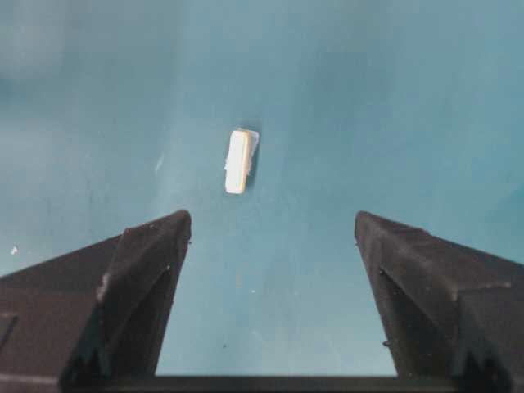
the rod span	2.6 cm
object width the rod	1.1 cm
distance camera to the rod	20.4 cm
